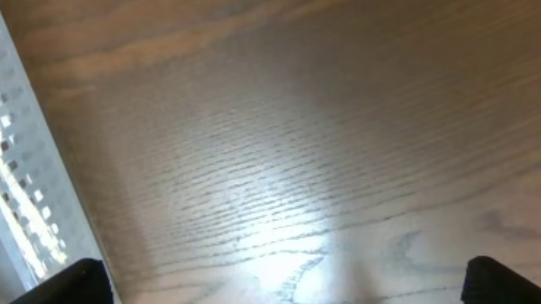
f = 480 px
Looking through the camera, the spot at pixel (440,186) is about 34.6 centimeters away.
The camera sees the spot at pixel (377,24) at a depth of 30.7 centimeters.
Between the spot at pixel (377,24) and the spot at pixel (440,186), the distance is 12.8 centimeters.
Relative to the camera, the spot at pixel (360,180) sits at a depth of 35.0 centimeters.
